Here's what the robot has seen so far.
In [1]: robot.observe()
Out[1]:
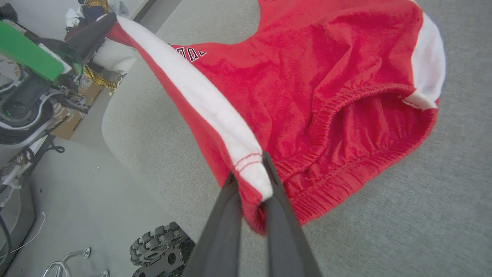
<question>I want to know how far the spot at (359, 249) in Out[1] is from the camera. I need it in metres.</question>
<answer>0.142 m.</answer>
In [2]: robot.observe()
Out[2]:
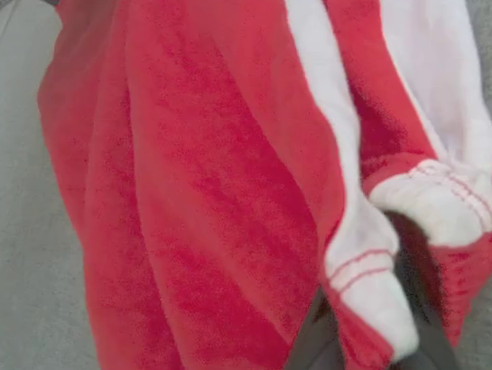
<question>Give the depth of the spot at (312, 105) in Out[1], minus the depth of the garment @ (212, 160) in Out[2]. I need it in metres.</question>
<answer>0.041 m.</answer>
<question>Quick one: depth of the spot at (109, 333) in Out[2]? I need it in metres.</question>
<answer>0.168 m.</answer>
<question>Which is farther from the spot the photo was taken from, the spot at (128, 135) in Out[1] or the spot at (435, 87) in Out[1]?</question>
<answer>The spot at (128, 135) in Out[1].</answer>
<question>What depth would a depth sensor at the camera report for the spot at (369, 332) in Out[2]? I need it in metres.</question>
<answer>0.067 m.</answer>
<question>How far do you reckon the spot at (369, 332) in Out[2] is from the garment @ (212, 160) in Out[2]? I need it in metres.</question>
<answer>0.088 m.</answer>
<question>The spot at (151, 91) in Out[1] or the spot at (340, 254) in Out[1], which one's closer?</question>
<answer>The spot at (340, 254) in Out[1].</answer>
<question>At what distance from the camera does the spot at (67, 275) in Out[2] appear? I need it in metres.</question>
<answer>0.235 m.</answer>
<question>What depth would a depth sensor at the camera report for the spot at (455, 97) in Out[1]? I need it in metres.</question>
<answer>0.142 m.</answer>
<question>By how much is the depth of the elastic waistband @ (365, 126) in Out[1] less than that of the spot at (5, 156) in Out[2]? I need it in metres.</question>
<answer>0.201 m.</answer>
